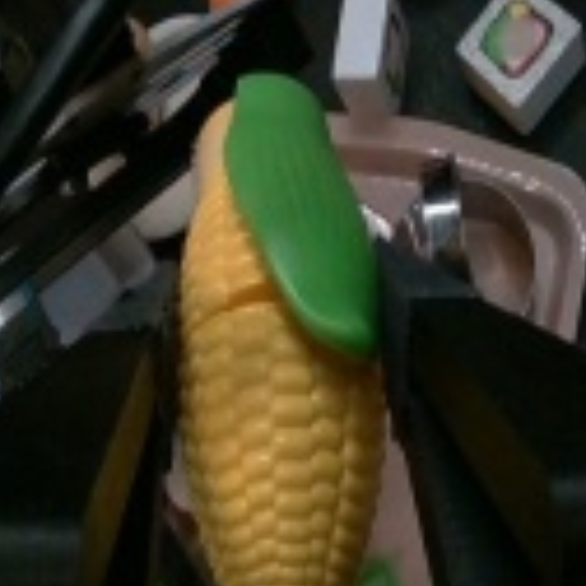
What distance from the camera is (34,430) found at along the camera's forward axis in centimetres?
8.7

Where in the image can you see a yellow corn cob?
(276, 425)

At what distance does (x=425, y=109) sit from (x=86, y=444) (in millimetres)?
306

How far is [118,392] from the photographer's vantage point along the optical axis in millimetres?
95

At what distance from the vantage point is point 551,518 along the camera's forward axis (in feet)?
0.254

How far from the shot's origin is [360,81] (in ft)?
1.114

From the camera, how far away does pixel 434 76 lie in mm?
369

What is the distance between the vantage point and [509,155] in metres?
0.330

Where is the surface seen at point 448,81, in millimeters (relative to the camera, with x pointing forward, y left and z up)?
(365, -77, 79)

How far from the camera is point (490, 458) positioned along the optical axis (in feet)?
0.300

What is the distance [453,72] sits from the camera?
1.201ft

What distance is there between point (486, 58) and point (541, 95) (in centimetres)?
2.7

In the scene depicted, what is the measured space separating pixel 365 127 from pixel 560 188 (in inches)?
3.70

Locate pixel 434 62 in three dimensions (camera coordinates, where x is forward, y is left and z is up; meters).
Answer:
(0.371, -0.072, 0.088)
